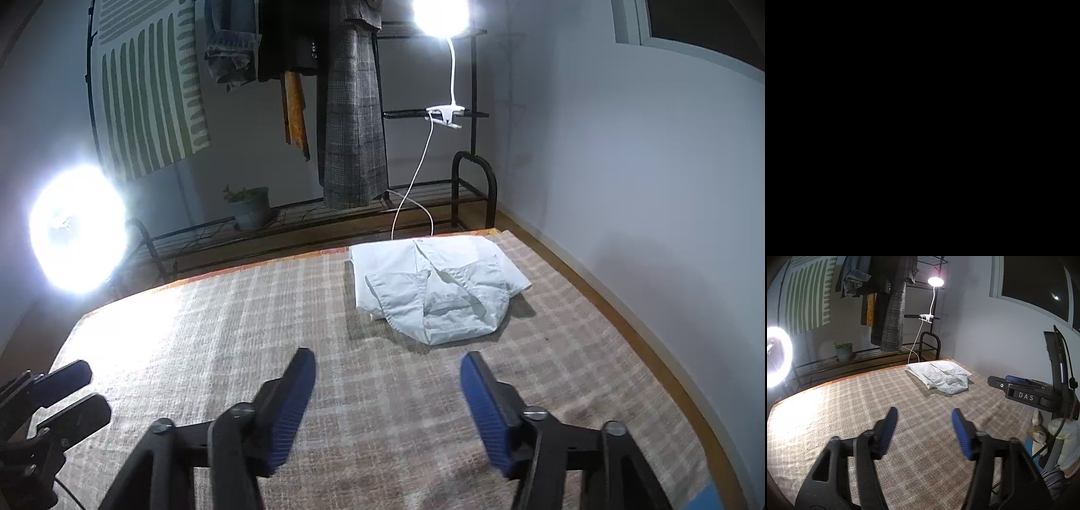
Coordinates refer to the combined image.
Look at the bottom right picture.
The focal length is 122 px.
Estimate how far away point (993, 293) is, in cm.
67.9
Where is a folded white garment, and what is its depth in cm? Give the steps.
Position in the image: (941, 377)
Endpoints: (906, 366), (967, 382)
Span in pixels = sqrt((967 - 906)**2 + (382 - 366)**2) = 63 px
Actual span ~ 26.5 cm
Depth = focal length * actual span / span in pixels = 122 * 26.5 / 63 = 51.3 cm
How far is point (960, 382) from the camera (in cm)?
47.2
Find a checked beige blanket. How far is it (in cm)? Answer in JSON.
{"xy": [865, 404], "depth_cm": 30.6}
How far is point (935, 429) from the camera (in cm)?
27.5
